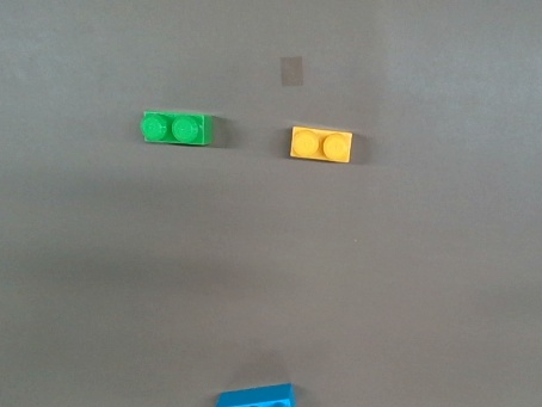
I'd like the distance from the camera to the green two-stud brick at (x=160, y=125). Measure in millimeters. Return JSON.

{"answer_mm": 468}

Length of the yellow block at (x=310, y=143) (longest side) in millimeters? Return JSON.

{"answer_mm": 61}

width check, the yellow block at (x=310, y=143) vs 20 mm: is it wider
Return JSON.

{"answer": true}

